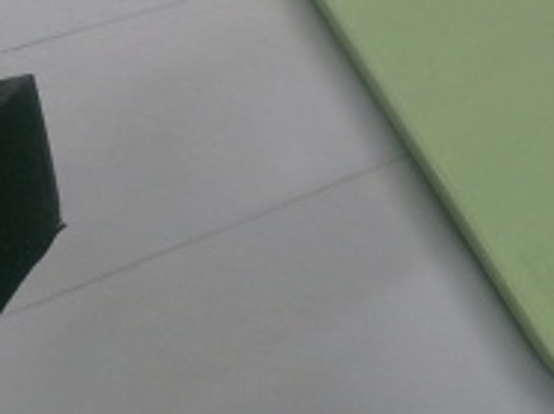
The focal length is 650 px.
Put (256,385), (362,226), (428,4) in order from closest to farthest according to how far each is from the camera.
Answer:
(256,385)
(362,226)
(428,4)

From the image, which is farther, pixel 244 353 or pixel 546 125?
pixel 546 125

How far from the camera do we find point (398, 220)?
0.215 m

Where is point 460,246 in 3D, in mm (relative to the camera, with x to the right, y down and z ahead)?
(61, 13, 213)

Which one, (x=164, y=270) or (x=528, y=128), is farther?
(x=528, y=128)

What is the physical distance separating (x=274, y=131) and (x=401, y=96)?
4.8 cm

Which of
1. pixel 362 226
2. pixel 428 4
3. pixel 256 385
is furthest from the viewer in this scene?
pixel 428 4

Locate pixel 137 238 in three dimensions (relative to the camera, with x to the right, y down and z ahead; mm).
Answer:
(-44, 10, 206)

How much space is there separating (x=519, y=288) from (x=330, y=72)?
10.1 centimetres

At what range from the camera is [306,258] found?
20.7 centimetres

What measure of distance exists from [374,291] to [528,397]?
0.183 feet

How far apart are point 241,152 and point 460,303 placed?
0.088m

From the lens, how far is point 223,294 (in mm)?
201

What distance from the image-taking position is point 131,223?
208 mm

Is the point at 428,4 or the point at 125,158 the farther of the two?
the point at 428,4

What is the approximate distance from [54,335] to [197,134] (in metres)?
0.078

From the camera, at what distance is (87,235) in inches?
8.08

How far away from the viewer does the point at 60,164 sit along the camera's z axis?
0.215 metres

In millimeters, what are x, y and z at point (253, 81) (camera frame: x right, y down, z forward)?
(-9, -46, 233)

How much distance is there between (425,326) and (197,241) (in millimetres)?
76

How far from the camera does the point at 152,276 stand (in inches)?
7.93

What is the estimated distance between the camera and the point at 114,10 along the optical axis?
24.1 centimetres

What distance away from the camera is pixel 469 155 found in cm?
22.3
